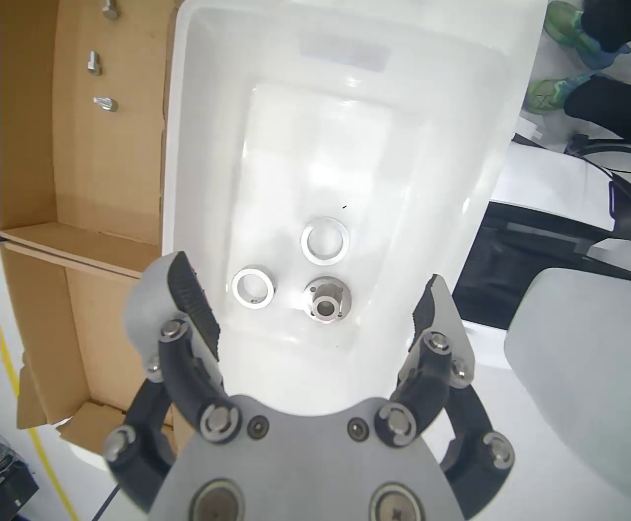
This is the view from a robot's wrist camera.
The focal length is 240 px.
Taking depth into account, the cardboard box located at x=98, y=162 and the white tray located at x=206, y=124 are 6 inches apart.
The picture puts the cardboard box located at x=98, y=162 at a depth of 10 inches.
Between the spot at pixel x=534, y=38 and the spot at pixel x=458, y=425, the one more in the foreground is the spot at pixel x=458, y=425.
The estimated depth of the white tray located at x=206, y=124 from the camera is 9 inches.
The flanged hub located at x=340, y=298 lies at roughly 10 inches from the camera.
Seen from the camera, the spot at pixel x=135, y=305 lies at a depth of 3 inches.
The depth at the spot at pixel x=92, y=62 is 9 inches.
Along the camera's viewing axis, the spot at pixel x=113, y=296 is 12 inches out.
